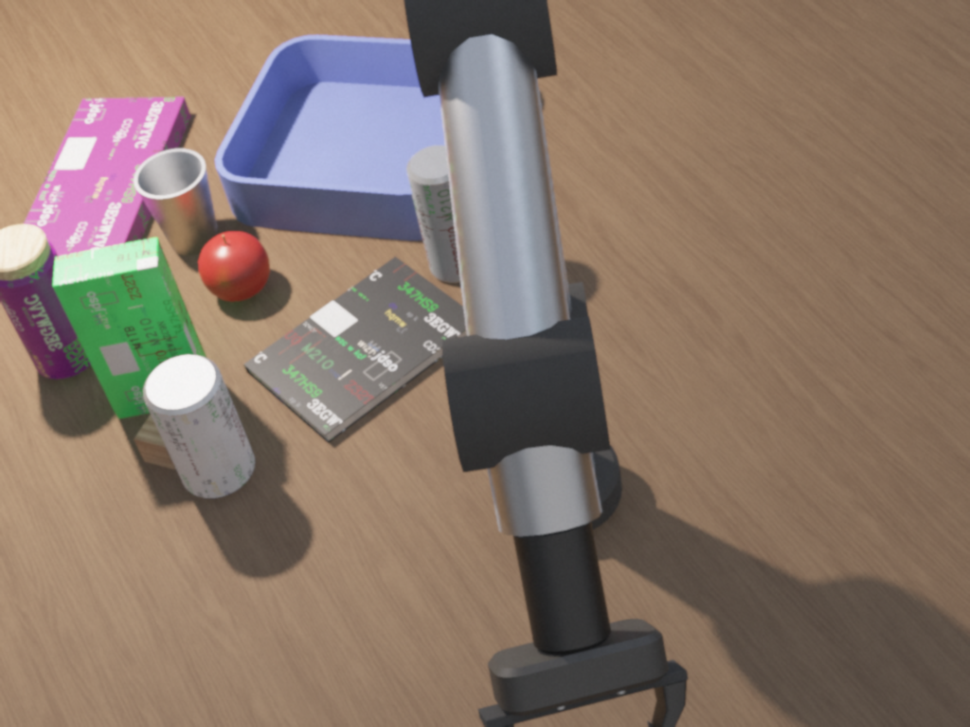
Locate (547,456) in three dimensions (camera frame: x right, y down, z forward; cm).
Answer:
(3.3, 4.9, 83.8)

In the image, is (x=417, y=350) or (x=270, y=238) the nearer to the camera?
(x=417, y=350)

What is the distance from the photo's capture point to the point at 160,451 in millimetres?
1419

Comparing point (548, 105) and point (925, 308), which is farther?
point (548, 105)

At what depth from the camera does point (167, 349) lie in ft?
4.681

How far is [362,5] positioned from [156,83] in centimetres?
25.3

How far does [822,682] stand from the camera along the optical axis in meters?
1.205

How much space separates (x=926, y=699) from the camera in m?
1.184

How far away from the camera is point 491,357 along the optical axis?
835 millimetres

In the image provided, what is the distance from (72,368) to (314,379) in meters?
0.239

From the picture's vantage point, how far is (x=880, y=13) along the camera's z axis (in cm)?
171.6

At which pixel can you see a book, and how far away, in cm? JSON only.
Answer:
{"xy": [359, 348], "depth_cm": 148.4}

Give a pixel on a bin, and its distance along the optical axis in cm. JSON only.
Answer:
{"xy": [331, 139], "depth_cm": 170.4}

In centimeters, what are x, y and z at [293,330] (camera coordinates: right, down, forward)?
(-18.0, -3.1, 151.1)

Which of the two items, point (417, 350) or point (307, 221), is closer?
point (417, 350)

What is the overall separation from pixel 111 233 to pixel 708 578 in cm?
71.4

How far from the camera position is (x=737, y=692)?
120.9 cm

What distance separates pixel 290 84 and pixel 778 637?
852 mm

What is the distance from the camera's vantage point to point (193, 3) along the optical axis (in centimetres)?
191.4
